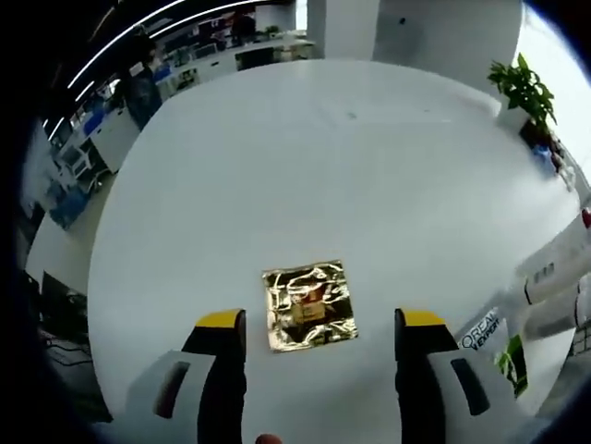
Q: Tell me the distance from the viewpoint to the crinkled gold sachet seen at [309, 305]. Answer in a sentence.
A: In camera coordinates, the crinkled gold sachet seen at [309, 305] has a depth of 13.6 centimeters.
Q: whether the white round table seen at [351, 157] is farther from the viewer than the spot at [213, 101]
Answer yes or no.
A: no
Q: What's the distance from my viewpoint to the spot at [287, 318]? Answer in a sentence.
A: The camera sees the spot at [287, 318] at a depth of 13.0 centimeters.
